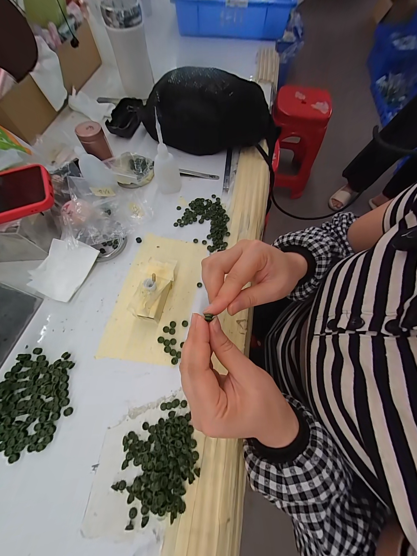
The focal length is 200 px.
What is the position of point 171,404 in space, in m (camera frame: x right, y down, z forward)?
(-0.045, 0.154, 0.239)

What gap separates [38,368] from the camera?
248mm

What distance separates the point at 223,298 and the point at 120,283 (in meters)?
0.192

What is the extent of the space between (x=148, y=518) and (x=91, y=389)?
0.143m

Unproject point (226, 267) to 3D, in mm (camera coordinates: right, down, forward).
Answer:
(18, -11, 192)

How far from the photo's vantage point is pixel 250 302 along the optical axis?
0.623 feet

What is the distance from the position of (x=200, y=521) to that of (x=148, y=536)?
0.177ft

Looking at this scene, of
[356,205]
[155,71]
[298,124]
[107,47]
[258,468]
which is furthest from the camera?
[356,205]

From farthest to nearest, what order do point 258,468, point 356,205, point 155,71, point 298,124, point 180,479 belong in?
point 356,205
point 298,124
point 155,71
point 180,479
point 258,468

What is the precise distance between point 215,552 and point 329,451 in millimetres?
151

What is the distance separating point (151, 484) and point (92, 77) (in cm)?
97.9

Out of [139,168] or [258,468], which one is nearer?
[258,468]

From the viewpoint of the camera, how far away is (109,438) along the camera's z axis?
22.6 centimetres

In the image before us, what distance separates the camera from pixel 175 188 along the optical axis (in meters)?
0.379

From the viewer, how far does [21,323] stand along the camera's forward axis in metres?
0.266

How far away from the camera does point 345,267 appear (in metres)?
0.238

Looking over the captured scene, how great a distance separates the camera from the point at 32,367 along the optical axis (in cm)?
24.8

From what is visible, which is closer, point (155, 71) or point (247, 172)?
point (247, 172)

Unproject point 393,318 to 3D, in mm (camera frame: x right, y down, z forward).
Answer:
(161, 35, 170)

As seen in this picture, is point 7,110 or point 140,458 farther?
point 7,110

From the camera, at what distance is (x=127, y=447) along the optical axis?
0.219 metres

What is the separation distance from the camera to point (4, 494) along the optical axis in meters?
0.204

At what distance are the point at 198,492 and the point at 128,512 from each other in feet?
0.245
